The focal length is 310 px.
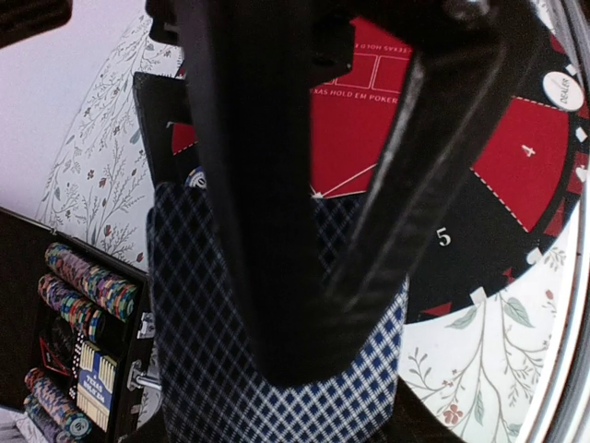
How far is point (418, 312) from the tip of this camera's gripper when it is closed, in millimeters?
158

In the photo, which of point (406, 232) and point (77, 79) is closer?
point (406, 232)

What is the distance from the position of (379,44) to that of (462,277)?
243 millimetres

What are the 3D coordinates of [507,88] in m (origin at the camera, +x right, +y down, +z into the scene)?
(0.036, -0.022, 0.041)

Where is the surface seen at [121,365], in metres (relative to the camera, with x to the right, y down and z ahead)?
(-0.165, 0.142, 0.249)

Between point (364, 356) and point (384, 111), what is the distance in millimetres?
252

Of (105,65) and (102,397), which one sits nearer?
(102,397)

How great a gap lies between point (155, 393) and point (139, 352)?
51 mm

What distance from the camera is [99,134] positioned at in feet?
1.340

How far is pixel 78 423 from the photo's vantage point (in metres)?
0.261

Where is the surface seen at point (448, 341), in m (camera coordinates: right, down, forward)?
(0.118, 0.094, 0.206)

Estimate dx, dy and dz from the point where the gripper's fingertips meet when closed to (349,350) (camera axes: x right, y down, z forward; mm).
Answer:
(9, -30, -47)

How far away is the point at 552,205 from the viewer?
0.199 metres

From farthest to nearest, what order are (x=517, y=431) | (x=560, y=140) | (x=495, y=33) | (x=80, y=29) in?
(x=80, y=29)
(x=560, y=140)
(x=517, y=431)
(x=495, y=33)

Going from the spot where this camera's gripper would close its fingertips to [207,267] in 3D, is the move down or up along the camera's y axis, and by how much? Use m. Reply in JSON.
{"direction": "up", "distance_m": 0.043}

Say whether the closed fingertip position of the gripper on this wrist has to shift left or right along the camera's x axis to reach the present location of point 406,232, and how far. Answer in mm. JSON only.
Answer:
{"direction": "right", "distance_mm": 17}

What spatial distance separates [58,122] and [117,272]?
353mm

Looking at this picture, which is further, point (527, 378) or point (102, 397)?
point (102, 397)

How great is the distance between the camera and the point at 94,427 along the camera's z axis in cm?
27.3

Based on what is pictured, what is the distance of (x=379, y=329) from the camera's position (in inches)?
2.57

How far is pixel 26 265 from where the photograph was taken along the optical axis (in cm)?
31.9

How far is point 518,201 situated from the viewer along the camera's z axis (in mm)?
211

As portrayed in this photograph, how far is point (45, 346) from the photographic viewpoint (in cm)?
30.0

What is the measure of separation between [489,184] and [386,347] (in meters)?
0.220

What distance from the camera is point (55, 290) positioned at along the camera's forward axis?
297 mm

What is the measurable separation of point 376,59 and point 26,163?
21.62 inches

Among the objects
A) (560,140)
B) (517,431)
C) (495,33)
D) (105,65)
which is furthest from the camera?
(105,65)
